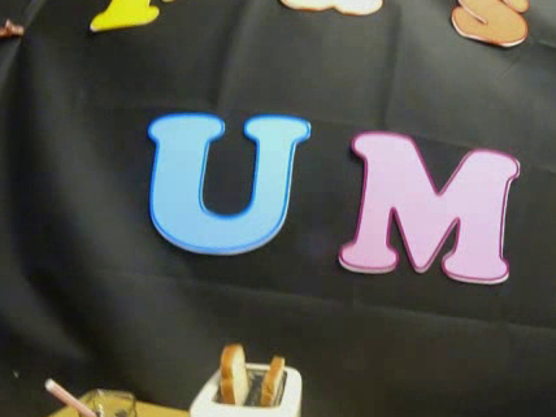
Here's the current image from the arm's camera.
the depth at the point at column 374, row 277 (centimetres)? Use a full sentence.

The point at column 374, row 277 is at a depth of 73.9 cm.

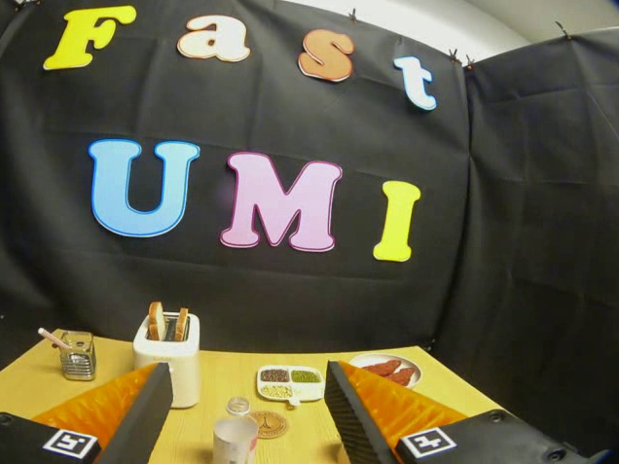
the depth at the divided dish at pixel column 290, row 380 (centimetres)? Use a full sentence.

The divided dish at pixel column 290, row 380 is at a depth of 63.5 cm.

